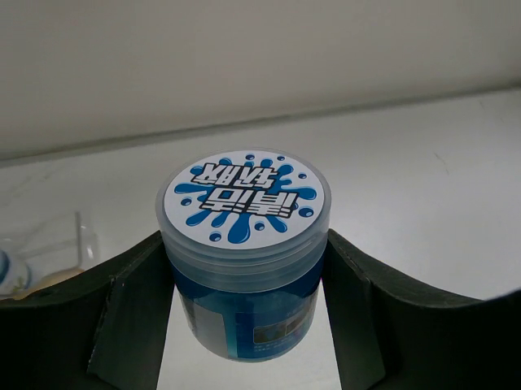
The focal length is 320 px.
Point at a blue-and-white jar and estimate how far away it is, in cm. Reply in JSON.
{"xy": [242, 214], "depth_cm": 10.0}
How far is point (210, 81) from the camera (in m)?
0.468
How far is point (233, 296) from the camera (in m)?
0.101
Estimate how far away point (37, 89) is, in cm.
41.8
